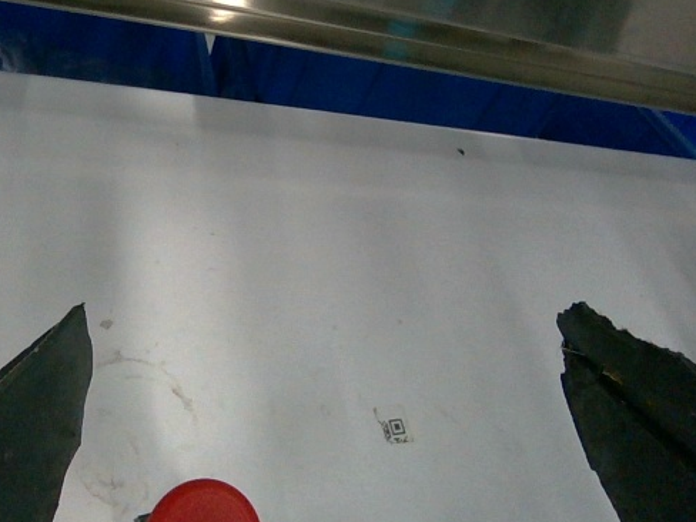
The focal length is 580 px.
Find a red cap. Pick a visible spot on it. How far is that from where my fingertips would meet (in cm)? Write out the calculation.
Where the fingertips would meet: at (319, 346), depth ≈ 10.0 cm
Red cap: at (203, 511), depth ≈ 18.0 cm
Ahead = object depth − fingertip depth = 18.0 − 10.0 = 8.0 cm
Right of the fingertips ≈ -2.9 cm
Down from the fingertips ≈ 7.0 cm
Distance = √(ahead² + right² + down²) = √(8.0² + (-2.9)² + 7.0²) = 11.0 cm
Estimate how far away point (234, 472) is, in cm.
26.2
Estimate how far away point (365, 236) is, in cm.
37.3
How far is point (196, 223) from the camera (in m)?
0.34
